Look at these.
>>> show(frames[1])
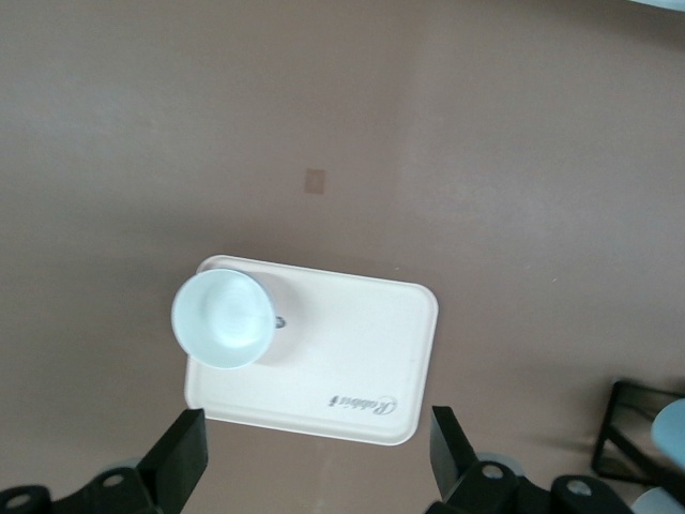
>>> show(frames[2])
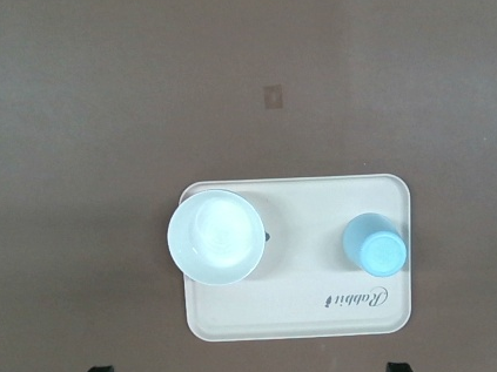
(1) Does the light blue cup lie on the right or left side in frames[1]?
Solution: left
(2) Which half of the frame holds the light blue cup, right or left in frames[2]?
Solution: right
